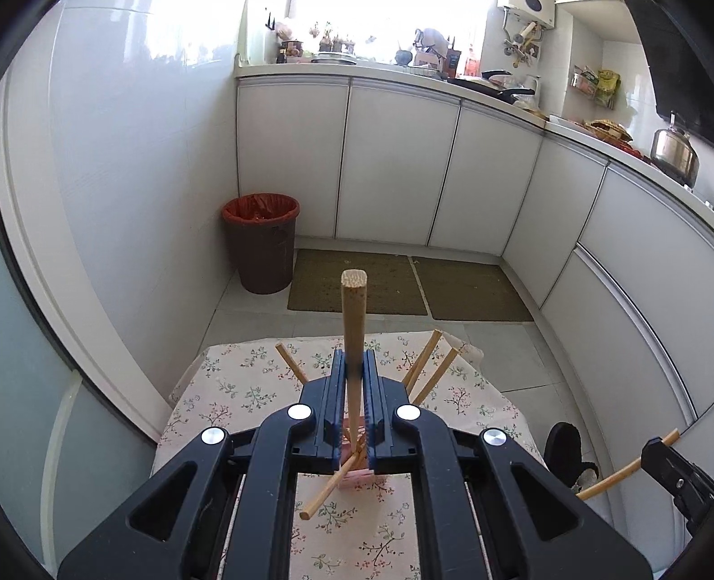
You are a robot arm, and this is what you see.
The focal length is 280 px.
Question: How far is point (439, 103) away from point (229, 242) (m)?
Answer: 0.910 m

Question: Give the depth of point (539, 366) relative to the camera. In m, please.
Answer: 0.815 m

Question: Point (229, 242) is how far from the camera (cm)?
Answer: 94.4 cm

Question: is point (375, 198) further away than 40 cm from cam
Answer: Yes

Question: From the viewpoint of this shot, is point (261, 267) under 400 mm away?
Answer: No

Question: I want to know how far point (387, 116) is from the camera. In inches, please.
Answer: 32.1 in

